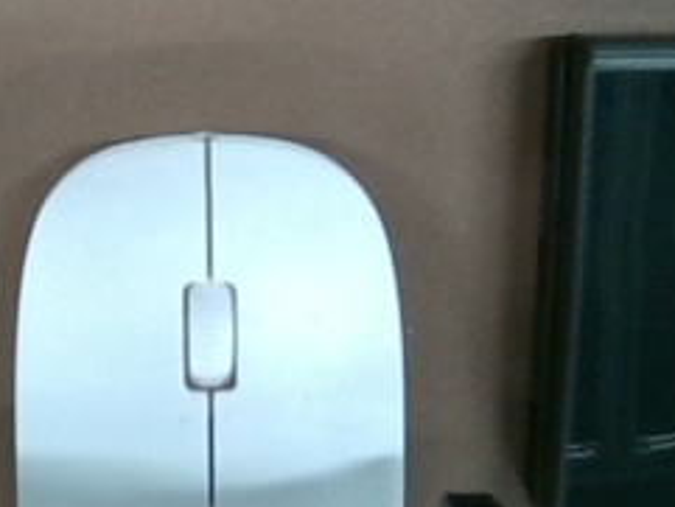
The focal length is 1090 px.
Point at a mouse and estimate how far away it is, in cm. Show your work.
Location: (208, 413)
Endpoints: (18, 459), (401, 459)
Size in the image = 401 - 18 = 383 px
True size ≈ 5.5 cm
Depth = focal length * true size / size in the image = 1090 * 5.5 / 383 = 15.7 cm
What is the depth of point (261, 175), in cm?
15.6
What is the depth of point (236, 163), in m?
0.156
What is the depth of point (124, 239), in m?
0.154
